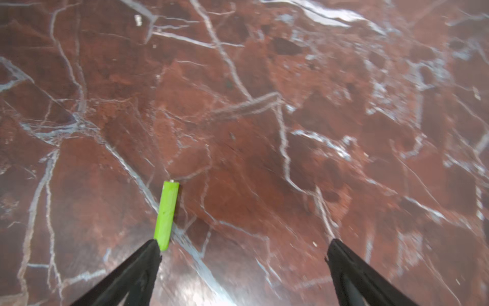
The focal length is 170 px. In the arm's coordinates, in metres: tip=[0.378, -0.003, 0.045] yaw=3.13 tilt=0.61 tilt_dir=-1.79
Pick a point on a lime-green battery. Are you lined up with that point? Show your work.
Lime-green battery: at (170, 186)
Going straight down, the gripper lands at: (234, 230)
Error right in the image ≈ -0.046 m
Error up in the image ≈ 0.032 m
Image right, in the arm's axes = (cos(yaw), sin(yaw)) = (cos(3.13), sin(3.13)) = (-1.000, 0.012)
Image up, in the arm's axes = (-sin(yaw), cos(yaw)) = (-0.012, -1.000)
Move = error right × image right + error up × image up = -0.046 × (-1.000, 0.012) + 0.032 × (-0.012, -1.000) = (0.046, -0.033) m
Target = tip + move = (0.378, -0.003) + (0.046, -0.033) = (0.424, -0.036) m
Length of the move = √(0.046² + (-0.033)²) = 0.057 m
Lined up (within 0.02 m)? 0.057 ≥ 0.02, so no
